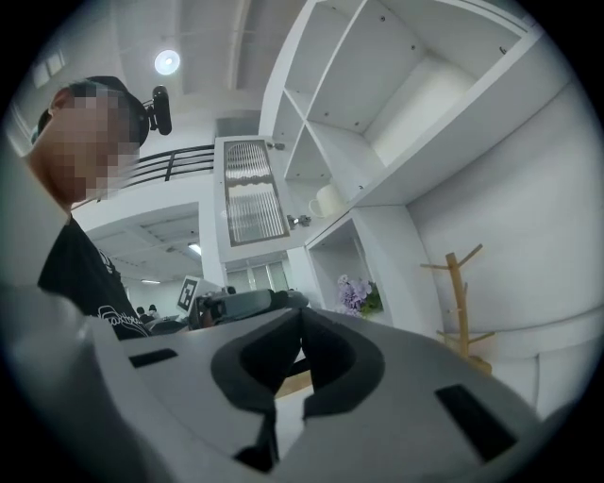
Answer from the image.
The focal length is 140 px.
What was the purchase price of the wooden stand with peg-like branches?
The photo cannot show its price.
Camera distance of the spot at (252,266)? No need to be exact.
around 4359 mm
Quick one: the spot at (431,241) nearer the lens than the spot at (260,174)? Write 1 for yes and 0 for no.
1
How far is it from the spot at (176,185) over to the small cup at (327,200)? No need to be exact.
around 2259 mm
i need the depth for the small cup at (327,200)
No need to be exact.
around 372 mm
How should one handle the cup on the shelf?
Grasp it gently by its handle or body and keep it upright while lifting it clear of the shelf.
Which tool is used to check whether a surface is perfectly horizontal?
A spirit level.
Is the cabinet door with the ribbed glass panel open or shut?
It is open.
